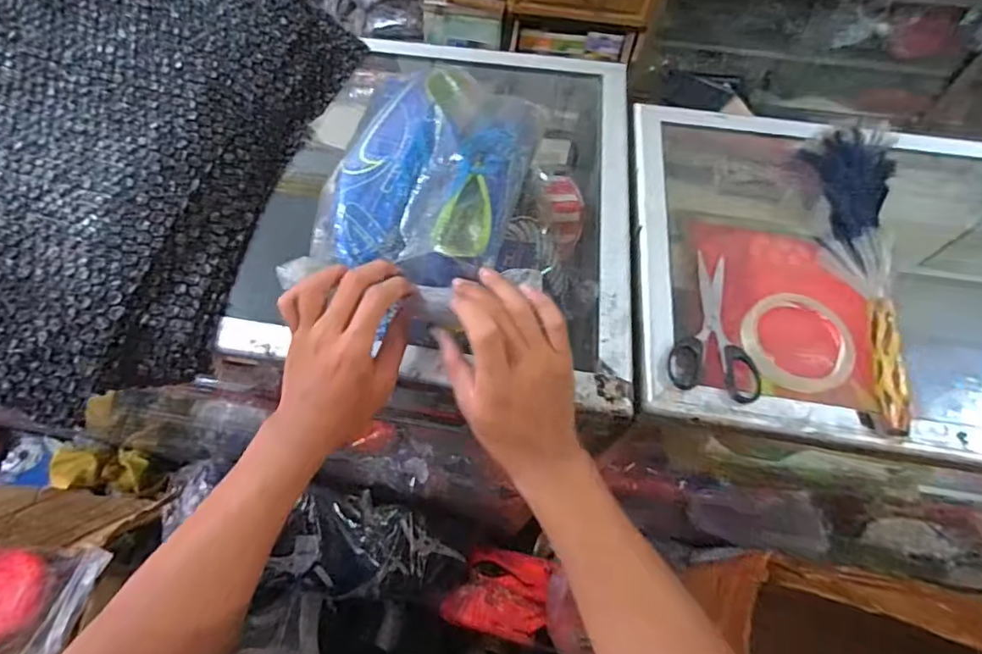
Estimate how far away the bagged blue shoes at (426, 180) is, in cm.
51.1
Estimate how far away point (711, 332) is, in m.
0.511
